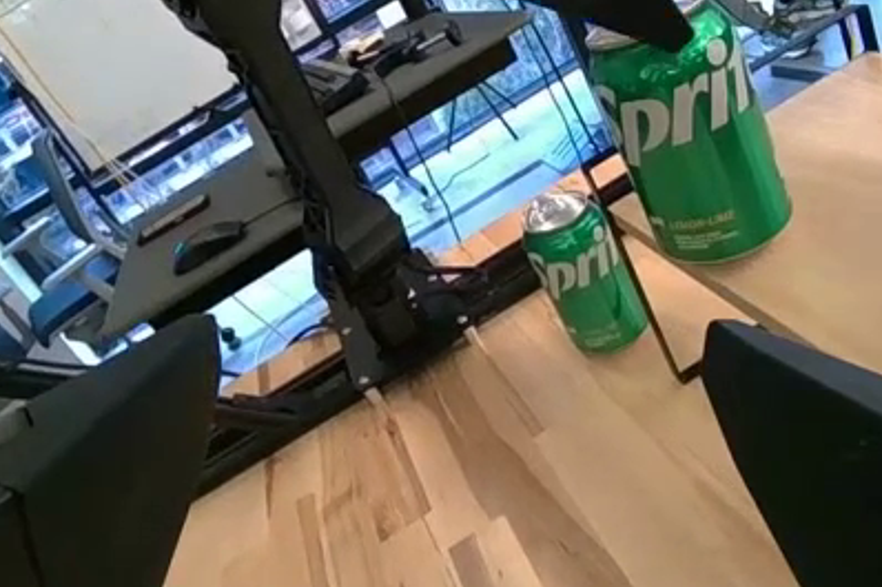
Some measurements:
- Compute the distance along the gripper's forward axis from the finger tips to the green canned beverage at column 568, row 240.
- 38.1 cm in the pointing direction.
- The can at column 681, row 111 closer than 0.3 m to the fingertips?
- yep
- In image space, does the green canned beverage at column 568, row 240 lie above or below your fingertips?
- In the frame, the green canned beverage at column 568, row 240 is above the fingertips.
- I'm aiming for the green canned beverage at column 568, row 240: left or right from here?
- Right, as far as I can tell.
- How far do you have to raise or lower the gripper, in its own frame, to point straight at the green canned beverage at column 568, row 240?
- Move 13.7 cm down.
